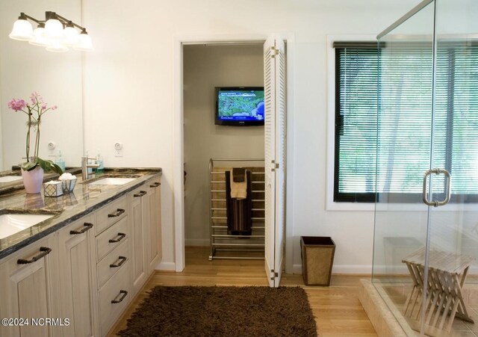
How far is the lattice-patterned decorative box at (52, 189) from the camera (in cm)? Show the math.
Edges: (43, 188), (63, 188)
Physical span ≈ 12.2 cm
Span in the image = 63 − 43 = 20 px
Focal length ≈ 400 px
Distance = focal length × physical span ÷ span in the image = 400 × 12.2 ÷ 20 = 244.0 cm
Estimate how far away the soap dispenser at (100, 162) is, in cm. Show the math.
Edges: (99, 153), (98, 172)
Physical span ≈ 17.2 cm
Span in the image = √((99 − 98)² + (172 − 153)²) = 19 px
Distance = focal length × physical span ÷ span in the image = 400 × 17.2 ÷ 19 = 362.1 cm
